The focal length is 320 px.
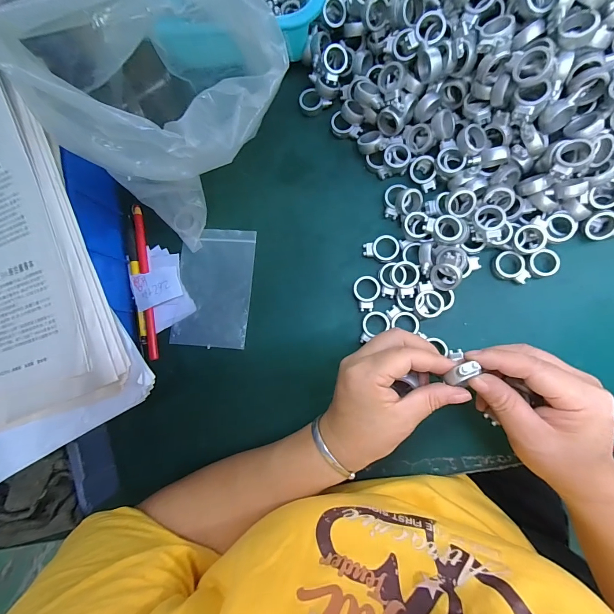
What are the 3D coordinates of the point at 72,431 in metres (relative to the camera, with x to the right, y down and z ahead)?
(-0.182, 0.097, 0.251)

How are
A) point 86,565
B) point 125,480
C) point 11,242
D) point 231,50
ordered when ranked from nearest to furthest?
point 86,565 < point 11,242 < point 231,50 < point 125,480

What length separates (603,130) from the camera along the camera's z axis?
10.66 inches

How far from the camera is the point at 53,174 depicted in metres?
0.233

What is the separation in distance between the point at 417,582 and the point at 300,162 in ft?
1.196

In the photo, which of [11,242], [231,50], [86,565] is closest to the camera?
[86,565]

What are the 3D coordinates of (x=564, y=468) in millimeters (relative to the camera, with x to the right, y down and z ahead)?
(170, 107, 213)

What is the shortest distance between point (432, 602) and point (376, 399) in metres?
0.110

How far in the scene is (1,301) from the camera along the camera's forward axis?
0.810ft

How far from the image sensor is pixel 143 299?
1.107 ft

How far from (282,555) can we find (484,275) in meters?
0.282

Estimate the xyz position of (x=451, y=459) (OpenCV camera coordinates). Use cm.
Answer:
(13.4, 14.1, 29.8)

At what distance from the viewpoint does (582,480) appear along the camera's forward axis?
0.212 meters

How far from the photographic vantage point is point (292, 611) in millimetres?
158

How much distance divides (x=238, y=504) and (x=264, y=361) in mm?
125

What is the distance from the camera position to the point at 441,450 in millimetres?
303

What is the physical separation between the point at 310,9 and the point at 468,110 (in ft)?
0.560

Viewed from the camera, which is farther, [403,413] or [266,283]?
[266,283]

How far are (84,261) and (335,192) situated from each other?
23.6 centimetres

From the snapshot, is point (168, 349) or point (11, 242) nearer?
point (11, 242)

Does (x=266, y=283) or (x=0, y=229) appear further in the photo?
(x=266, y=283)

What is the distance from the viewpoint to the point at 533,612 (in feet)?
0.585

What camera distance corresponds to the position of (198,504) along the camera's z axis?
253 mm
